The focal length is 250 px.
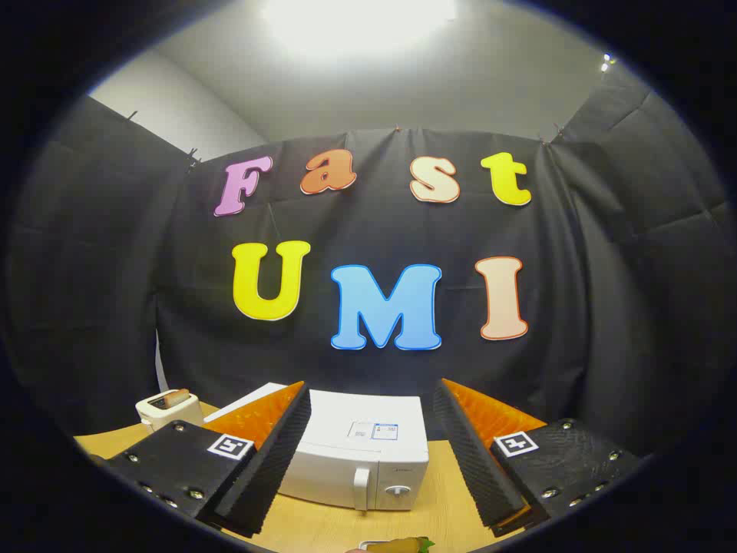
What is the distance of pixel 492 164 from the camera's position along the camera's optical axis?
2.654 feet

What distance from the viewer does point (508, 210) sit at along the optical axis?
0.757m

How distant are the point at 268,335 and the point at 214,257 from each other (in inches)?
16.96

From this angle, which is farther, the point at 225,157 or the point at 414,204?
the point at 225,157

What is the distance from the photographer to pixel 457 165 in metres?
0.830

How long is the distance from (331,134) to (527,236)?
3.087 feet

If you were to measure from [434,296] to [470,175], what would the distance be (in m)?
0.540

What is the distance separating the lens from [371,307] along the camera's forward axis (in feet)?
2.449

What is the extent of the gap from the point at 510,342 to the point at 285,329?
71.8cm

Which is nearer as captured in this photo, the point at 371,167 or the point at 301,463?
the point at 301,463

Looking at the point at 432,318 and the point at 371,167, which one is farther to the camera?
the point at 371,167

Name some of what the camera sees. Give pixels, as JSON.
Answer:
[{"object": "wooden table", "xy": [444, 504]}, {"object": "door handle", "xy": [361, 488]}]

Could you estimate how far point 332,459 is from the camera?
10.98 inches

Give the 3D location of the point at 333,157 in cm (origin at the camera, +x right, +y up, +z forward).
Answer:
(-14.4, 55.3, 91.0)

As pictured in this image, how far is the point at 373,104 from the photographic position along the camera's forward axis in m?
1.858

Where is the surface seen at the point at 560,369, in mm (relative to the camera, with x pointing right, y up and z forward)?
(625, -340, 584)

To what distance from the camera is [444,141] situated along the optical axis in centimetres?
86.7

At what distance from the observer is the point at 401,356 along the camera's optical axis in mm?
705
